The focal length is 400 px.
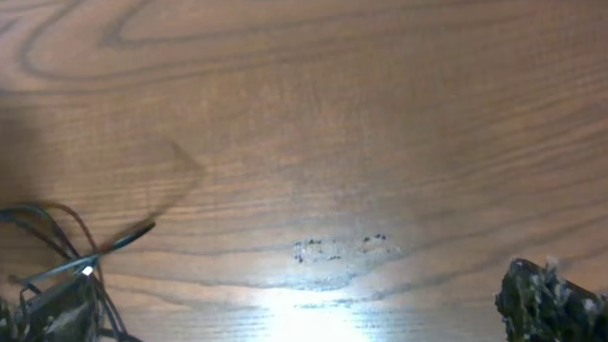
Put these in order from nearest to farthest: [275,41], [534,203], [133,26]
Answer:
[534,203], [275,41], [133,26]

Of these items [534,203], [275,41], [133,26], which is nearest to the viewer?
[534,203]

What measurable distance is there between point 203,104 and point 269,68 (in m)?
0.064

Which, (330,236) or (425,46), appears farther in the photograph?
(330,236)

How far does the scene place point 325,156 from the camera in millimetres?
307

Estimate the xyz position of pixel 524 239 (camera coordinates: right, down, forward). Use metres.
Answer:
(0.148, 0.046, 0.277)

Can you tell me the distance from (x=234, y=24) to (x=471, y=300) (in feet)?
0.896

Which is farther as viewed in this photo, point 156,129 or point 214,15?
point 156,129

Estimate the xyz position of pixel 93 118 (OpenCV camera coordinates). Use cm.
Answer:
(-19.4, -4.8, 36.0)

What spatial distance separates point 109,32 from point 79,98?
0.067 m

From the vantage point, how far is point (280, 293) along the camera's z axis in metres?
0.324

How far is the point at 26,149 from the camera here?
0.382 metres

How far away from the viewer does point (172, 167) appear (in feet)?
1.121

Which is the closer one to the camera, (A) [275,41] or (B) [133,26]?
(A) [275,41]

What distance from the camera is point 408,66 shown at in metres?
0.287

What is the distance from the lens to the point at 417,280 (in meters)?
0.297

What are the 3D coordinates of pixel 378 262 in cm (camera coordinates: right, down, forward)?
(5.5, 6.7, 30.3)

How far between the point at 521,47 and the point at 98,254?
38.4 centimetres

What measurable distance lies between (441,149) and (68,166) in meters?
0.331

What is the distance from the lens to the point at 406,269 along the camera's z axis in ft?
0.978

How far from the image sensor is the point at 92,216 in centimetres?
36.7

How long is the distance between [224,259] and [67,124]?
0.652ft

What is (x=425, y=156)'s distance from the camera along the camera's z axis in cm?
28.9
